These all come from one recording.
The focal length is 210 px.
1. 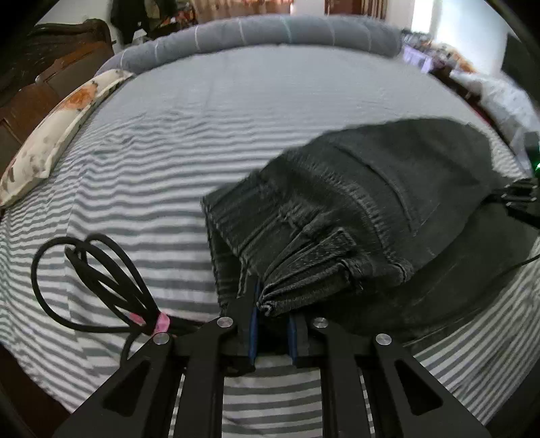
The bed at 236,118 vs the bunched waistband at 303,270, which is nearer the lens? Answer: the bunched waistband
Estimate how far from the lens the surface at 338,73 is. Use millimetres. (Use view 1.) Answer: 400 millimeters
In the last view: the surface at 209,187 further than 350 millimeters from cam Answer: no
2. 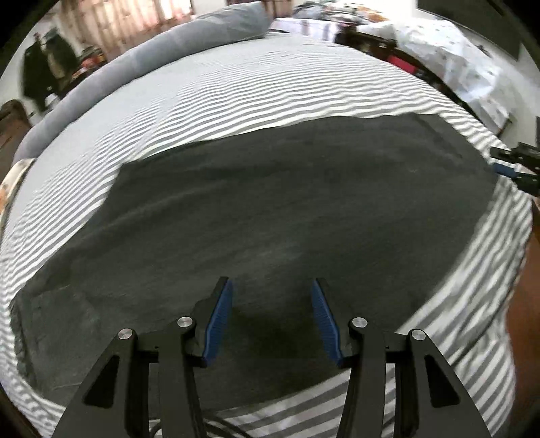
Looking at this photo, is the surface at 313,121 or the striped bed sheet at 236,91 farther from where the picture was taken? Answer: the striped bed sheet at 236,91
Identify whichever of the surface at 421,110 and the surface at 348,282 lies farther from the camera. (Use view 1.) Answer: the surface at 421,110
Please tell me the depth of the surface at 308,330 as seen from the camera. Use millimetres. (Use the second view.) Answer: 123 millimeters
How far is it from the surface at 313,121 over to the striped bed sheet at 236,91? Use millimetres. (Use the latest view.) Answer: 166 millimeters
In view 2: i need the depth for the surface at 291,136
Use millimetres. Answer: 211 millimeters
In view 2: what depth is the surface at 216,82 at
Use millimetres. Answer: 333 millimeters
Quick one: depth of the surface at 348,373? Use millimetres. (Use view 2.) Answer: 105 millimeters
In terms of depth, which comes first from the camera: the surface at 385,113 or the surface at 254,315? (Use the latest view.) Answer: the surface at 254,315
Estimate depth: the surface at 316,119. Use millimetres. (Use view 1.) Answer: 269 millimeters
